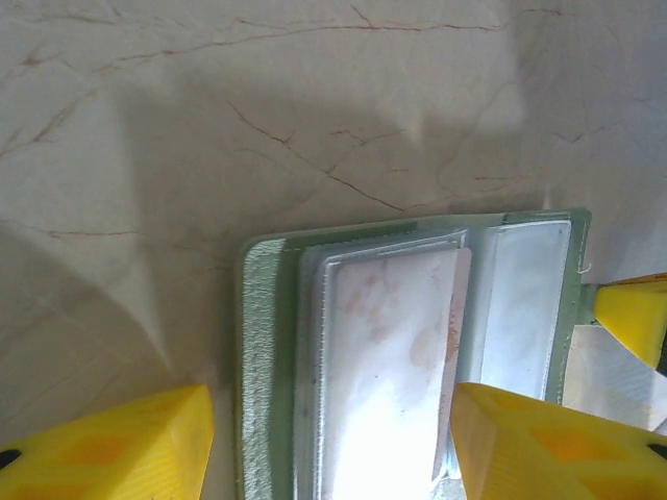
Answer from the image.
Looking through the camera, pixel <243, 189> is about 9.4 cm away.
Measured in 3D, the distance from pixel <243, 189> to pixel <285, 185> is 1.1 cm.
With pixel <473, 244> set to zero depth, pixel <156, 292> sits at -4.7 cm.
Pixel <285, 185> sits 10.0 cm from the camera.
